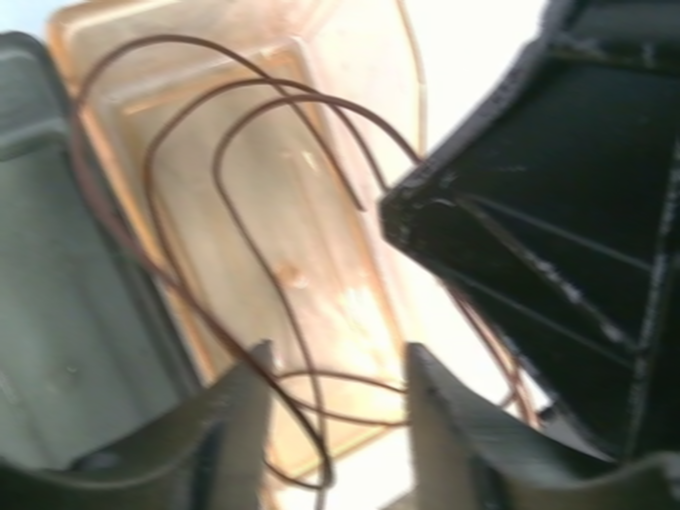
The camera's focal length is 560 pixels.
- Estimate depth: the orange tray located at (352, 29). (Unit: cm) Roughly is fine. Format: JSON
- {"value_cm": 21}
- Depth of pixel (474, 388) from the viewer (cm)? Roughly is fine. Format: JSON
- {"value_cm": 23}
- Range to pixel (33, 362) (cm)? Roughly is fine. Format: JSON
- {"value_cm": 17}
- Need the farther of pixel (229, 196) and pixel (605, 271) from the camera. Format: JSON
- {"value": "pixel (229, 196)"}
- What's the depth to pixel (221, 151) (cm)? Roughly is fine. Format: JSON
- {"value_cm": 19}
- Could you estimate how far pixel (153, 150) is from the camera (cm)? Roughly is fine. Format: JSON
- {"value_cm": 18}
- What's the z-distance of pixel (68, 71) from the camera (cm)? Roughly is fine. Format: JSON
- {"value_cm": 12}
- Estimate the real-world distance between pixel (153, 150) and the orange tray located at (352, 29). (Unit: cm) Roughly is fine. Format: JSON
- {"value_cm": 8}
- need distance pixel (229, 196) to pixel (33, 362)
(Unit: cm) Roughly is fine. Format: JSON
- {"value_cm": 8}
